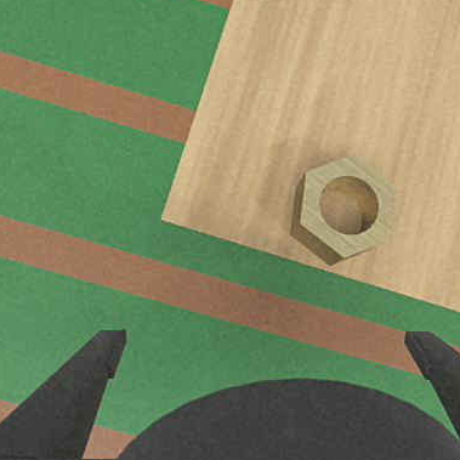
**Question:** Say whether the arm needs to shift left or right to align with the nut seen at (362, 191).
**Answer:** Right

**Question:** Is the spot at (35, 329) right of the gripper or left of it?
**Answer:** Left

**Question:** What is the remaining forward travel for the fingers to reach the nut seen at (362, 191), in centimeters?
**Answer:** 5.2 cm

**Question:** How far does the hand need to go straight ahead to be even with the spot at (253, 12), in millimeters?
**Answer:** 98 mm

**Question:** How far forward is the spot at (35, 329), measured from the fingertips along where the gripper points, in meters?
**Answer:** 0.025 m

